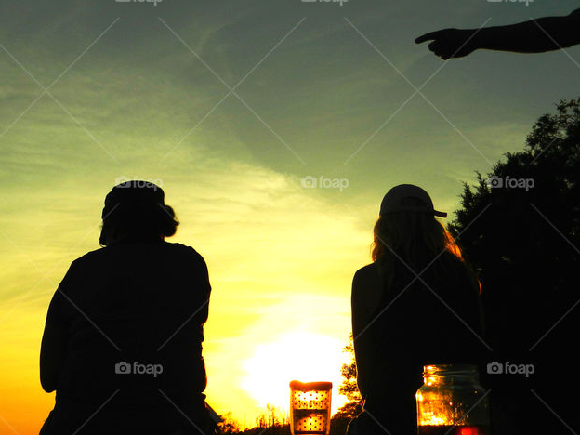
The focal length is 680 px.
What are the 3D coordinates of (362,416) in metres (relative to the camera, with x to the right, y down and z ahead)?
(0.38, 1.04, 3.57)

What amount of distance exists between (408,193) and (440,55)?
48.2 inches

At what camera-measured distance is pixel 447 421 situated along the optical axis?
1509 millimetres

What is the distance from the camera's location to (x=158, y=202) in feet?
13.4

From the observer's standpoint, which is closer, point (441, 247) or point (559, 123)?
point (441, 247)

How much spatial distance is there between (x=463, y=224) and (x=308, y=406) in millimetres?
25416

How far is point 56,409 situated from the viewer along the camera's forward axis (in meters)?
3.61

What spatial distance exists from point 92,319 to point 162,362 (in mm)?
440

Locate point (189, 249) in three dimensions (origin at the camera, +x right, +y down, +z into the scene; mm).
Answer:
(-582, 186, 3974)

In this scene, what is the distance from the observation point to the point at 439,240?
3525mm

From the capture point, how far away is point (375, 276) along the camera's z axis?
3.51m

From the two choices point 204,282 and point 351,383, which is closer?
point 204,282

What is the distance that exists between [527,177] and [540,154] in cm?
175

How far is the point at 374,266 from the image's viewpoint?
3564 mm

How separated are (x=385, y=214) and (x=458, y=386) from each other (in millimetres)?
2191

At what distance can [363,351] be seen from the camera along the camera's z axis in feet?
11.7

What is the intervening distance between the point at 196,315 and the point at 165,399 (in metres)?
0.48

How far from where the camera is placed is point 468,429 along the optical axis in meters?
1.47

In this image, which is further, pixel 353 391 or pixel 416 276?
pixel 353 391

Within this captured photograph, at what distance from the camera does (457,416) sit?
1485mm

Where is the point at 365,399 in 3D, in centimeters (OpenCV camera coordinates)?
(40, 95, 357)
